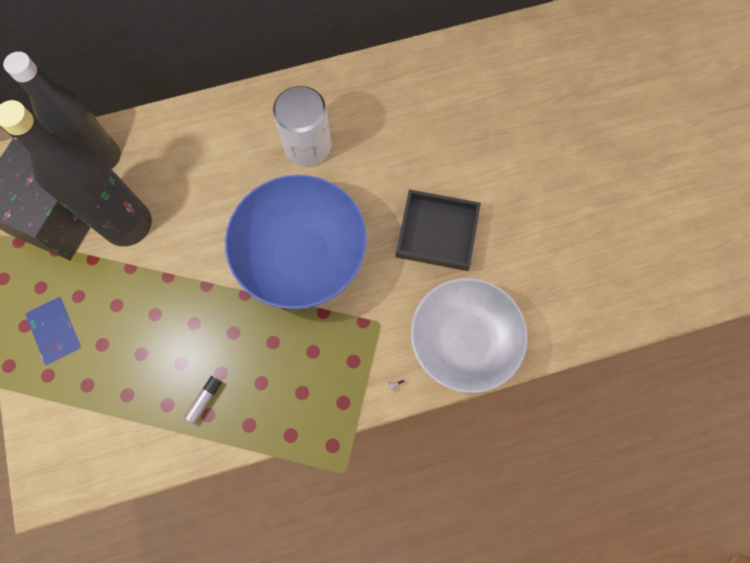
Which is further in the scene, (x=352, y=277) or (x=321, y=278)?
(x=321, y=278)

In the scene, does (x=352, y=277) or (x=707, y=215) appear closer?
(x=352, y=277)

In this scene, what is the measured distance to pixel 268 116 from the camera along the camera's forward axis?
37.89 inches

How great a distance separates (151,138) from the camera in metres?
0.953

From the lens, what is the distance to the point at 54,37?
0.941 meters

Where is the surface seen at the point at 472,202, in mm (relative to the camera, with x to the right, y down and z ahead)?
(144, -116, 895)

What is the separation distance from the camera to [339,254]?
887 millimetres

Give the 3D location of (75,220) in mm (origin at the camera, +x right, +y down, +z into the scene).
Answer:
(-429, -88, 869)

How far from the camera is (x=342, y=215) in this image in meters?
0.885

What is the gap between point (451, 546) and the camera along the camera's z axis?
4.980 feet

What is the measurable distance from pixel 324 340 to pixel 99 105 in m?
0.650

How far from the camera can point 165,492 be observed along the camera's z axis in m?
1.558

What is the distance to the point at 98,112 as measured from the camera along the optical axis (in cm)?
113.3

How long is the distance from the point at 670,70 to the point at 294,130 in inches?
24.44

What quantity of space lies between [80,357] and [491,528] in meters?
1.106

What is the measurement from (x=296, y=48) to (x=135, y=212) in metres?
0.472

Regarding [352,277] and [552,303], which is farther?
[552,303]

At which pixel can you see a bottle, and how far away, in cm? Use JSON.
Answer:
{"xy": [61, 108], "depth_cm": 79.1}
